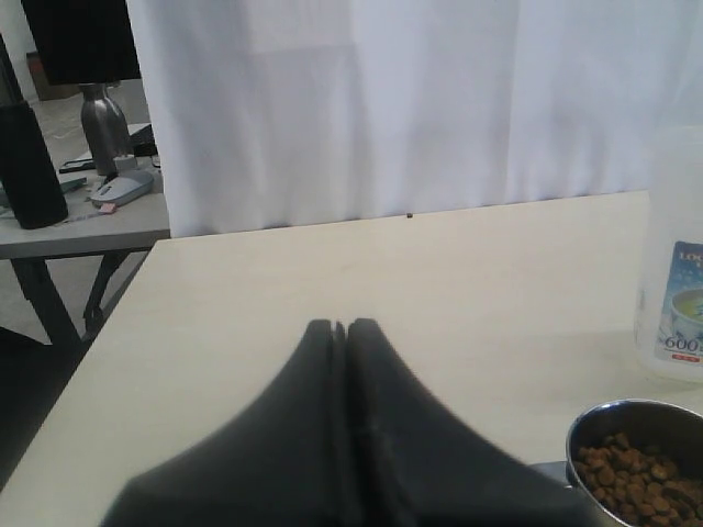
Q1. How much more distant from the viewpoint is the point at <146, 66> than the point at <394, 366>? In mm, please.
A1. 496

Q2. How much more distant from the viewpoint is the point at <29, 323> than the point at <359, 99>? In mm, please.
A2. 887

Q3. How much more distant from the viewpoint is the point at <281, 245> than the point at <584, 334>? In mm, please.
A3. 202

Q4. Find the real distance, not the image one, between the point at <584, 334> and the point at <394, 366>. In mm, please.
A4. 403

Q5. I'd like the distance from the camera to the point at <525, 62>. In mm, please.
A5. 613

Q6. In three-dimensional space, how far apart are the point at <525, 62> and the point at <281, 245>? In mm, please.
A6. 350

